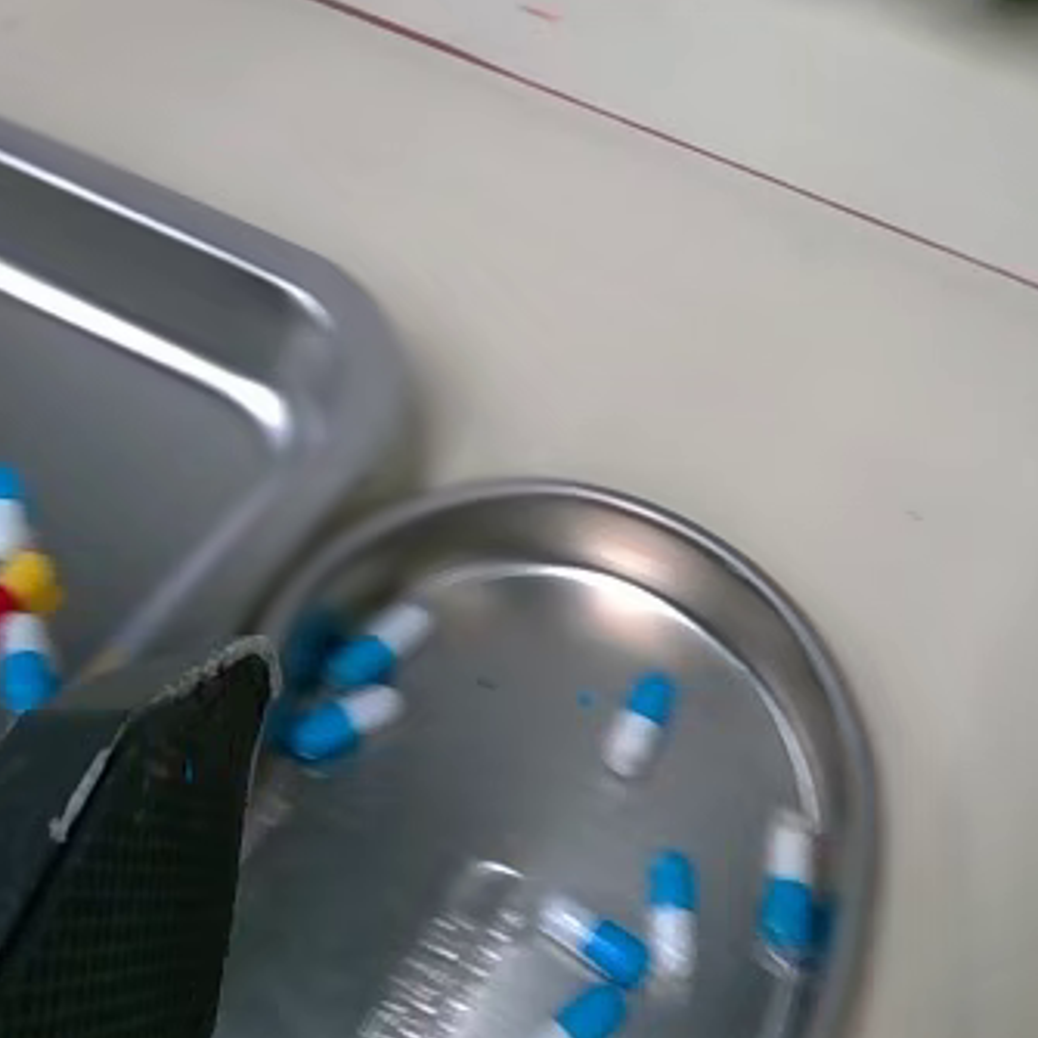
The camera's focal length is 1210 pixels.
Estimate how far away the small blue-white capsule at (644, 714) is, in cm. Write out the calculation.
Actual size ≈ 1.9 cm
Edge pixels: (615, 773), (664, 676)
Size in pixels = √((664 - 615)² + (773 - 676)²) = 109 px
Distance = focal length · actual size / size in pixels = 1210 · 1.9 / 109 = 21.1 cm
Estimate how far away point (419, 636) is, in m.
0.223
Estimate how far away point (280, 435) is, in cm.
25.6
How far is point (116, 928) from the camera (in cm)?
7.0
